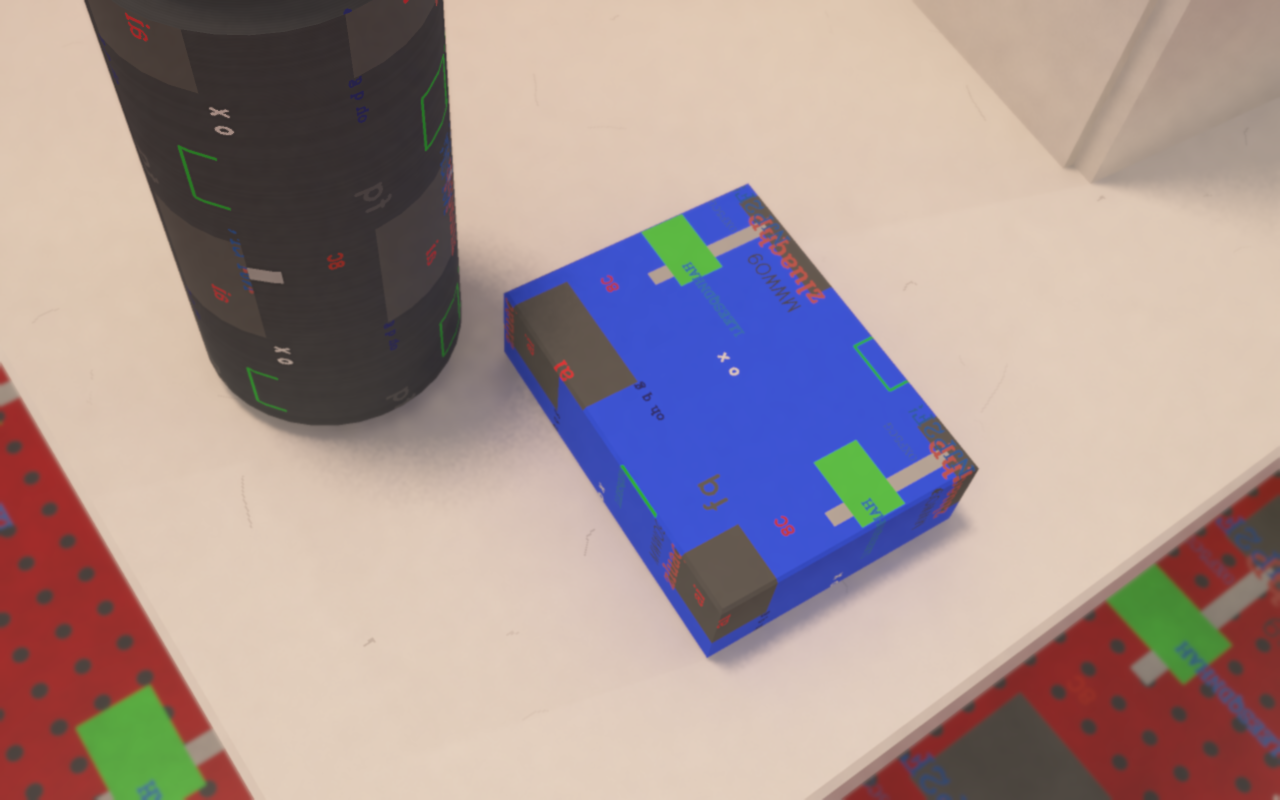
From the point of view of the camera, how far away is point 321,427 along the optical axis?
1.089 feet

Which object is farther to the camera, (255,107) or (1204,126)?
(1204,126)

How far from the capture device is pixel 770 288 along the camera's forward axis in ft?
1.082

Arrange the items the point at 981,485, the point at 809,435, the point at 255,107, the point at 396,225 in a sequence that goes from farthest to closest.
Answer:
the point at 981,485 → the point at 809,435 → the point at 396,225 → the point at 255,107

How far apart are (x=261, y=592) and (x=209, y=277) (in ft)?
0.238

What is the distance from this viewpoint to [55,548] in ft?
3.215

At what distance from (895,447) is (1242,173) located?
0.160 meters

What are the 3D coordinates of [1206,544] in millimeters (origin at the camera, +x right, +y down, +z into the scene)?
(424, 108, 1051)

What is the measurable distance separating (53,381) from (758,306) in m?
0.168

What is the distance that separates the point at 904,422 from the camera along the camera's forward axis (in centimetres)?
31.4

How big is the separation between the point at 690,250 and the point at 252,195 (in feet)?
0.376

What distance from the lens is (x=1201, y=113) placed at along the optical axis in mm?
391

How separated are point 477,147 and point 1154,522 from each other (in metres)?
0.198

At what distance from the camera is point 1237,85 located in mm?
388

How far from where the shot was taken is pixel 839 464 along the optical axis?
307 millimetres

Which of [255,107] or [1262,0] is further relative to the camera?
[1262,0]

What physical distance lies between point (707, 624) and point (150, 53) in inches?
6.17

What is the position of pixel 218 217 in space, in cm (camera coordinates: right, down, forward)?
(-7.9, -3.4, 26.1)

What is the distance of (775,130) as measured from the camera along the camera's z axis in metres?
0.391

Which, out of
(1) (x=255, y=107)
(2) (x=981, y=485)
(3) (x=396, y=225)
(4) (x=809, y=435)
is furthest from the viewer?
(2) (x=981, y=485)

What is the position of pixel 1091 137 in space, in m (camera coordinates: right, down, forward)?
(0.123, -0.071, 0.381)

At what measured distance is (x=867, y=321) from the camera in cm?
36.0
